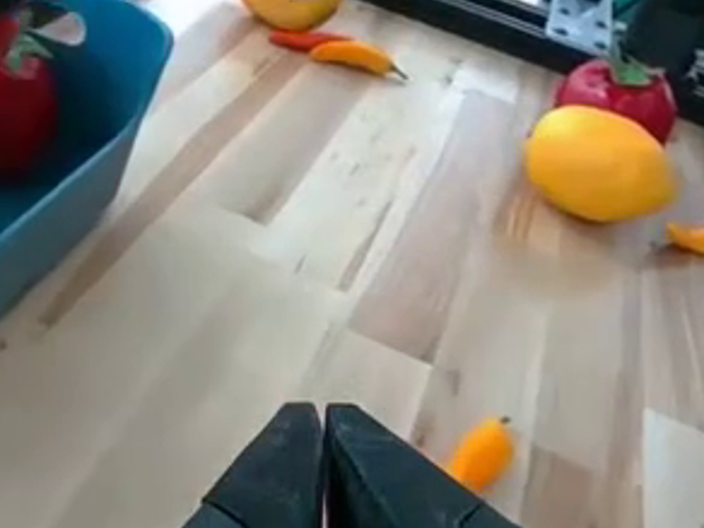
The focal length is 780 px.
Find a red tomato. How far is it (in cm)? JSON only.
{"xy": [591, 88], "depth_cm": 44.5}
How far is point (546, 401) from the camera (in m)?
0.32
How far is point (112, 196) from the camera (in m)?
0.33
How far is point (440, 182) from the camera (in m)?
0.43
